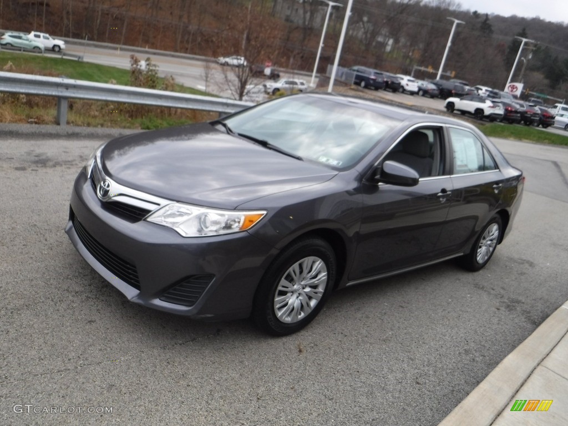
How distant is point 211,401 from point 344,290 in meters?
2.12

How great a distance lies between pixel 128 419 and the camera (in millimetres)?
2734

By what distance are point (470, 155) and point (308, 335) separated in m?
2.66

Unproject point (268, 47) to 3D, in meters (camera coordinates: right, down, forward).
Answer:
(-0.56, -6.02, 19.38)

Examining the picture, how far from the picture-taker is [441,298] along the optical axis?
5172 millimetres

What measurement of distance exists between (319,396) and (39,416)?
1.57 meters

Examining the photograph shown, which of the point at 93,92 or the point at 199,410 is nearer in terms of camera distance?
the point at 199,410

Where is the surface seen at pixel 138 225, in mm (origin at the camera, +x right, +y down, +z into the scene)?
(-902, 78, 3303)

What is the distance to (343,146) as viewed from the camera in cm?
438

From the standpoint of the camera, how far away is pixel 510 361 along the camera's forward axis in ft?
13.1

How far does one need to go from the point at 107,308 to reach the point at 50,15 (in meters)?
48.3

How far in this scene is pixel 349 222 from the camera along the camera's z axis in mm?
3896

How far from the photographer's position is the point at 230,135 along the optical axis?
4.69 metres

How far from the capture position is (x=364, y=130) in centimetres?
452

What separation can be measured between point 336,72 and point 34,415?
184 ft

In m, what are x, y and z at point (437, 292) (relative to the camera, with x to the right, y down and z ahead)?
(1.54, 0.79, 5.30)

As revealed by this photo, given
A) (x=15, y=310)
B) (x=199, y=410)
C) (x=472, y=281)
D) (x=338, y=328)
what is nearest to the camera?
(x=199, y=410)

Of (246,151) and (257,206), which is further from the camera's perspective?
(246,151)

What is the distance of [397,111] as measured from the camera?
4922mm

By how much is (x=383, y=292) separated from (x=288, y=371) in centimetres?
182

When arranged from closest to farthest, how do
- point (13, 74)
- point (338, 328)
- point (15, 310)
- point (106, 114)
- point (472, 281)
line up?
point (15, 310) < point (338, 328) < point (472, 281) < point (13, 74) < point (106, 114)

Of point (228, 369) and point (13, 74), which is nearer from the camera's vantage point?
point (228, 369)

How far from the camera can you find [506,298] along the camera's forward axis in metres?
5.52
